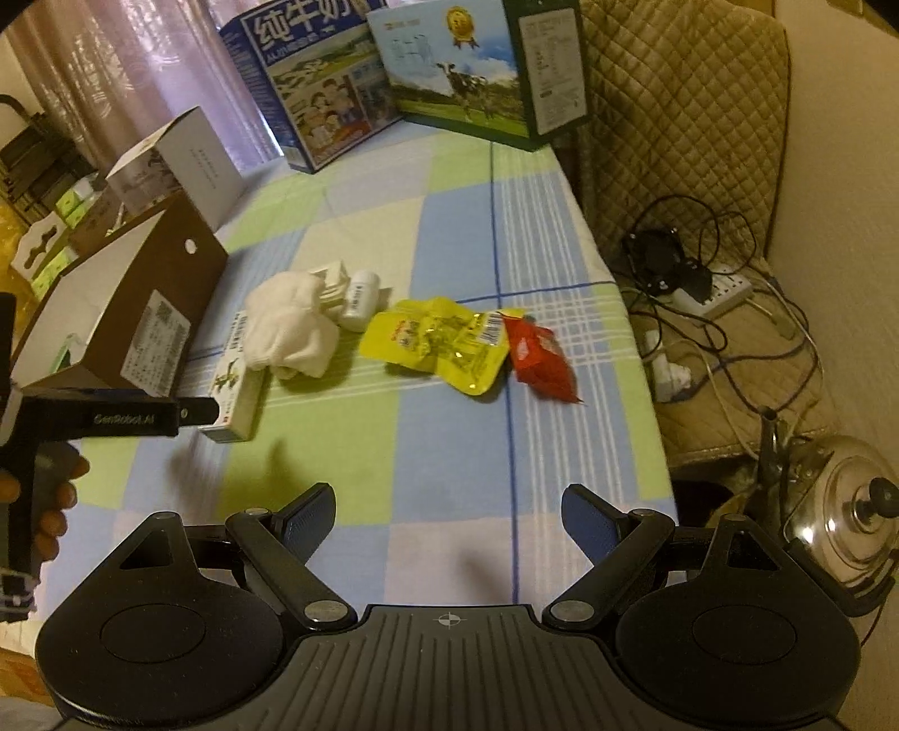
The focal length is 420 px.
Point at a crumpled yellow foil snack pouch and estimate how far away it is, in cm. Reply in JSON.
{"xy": [439, 343], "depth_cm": 29.6}
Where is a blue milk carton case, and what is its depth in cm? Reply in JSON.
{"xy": [309, 85], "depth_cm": 45.2}
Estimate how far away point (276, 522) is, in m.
0.093
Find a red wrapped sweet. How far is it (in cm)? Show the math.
Position in the image: (540, 360)
Edges: (515, 315), (558, 401)
Span in the image = sqrt((558 - 515)^2 + (401 - 315)^2) = 96 px
Actual span: about 6.1 cm
Distance from the camera = focal length * actual span / span in the image = 420 * 6.1 / 96 = 26.7 cm
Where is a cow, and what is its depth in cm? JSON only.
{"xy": [472, 73], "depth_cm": 39.2}
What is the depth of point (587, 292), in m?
0.308
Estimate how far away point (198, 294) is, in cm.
41.5
